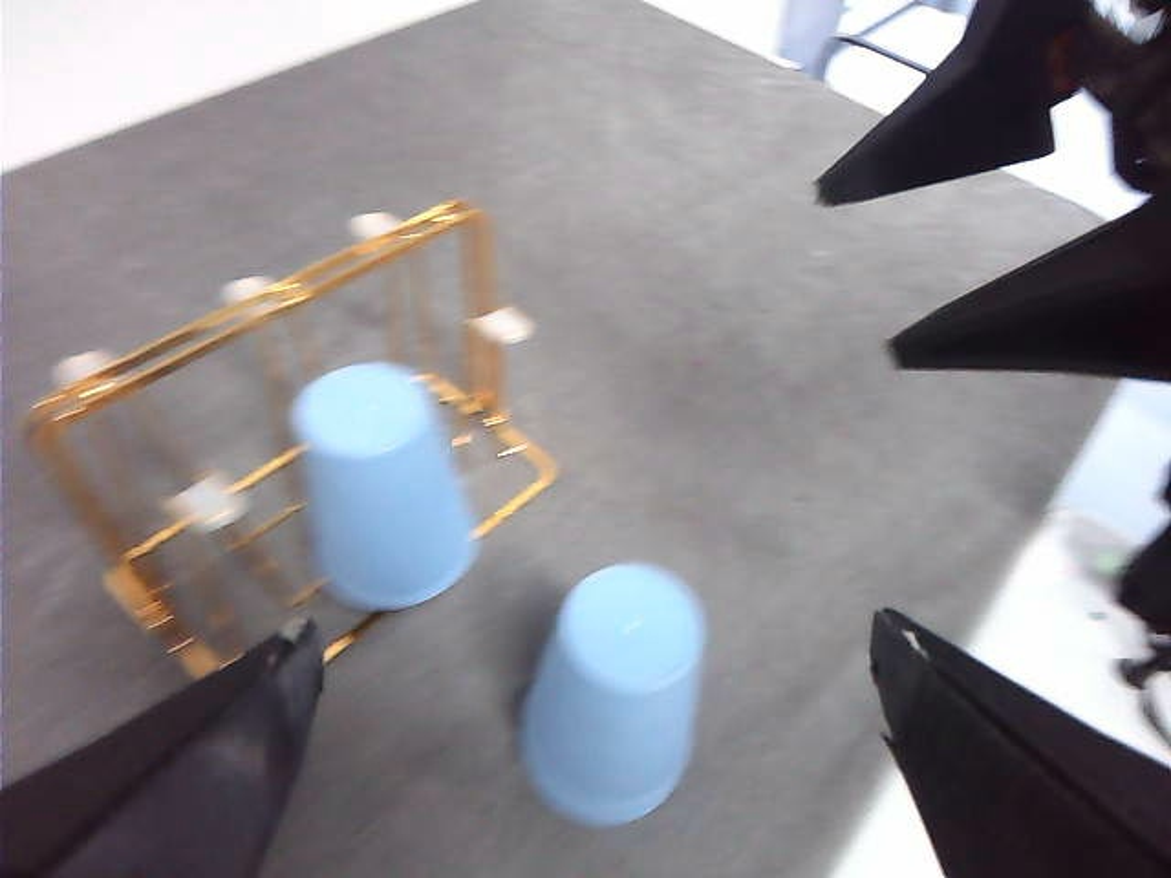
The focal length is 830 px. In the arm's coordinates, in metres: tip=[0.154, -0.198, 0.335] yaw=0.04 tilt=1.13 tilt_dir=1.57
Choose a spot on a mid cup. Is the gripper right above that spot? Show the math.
Mid cup: at (379, 483)
Going straight down, the gripper lands: below the picture
Error right in the picture: about -0.084 m
Error up in the picture: about 0.176 m
Picture right, in the arm's axes = (cos(yaw), sin(yaw)) = (cos(0.04), sin(0.04)) = (0.999, 0.040)
Picture up, in the arm's axes = (-sin(yaw), cos(yaw)) = (-0.040, 0.999)
Move = error right * picture right + error up * picture up = -0.084 * (0.999, 0.040) + 0.176 * (-0.040, 0.999) = (-0.091, 0.172) m
Goal = tip + move = (0.154, -0.198) + (-0.091, 0.172) = (0.063, -0.026) m
Length of the move = sqrt((-0.091)^2 + 0.172^2) = 0.195 m
Lined up (within 0.02 m)? 0.195 >= 0.02, so no
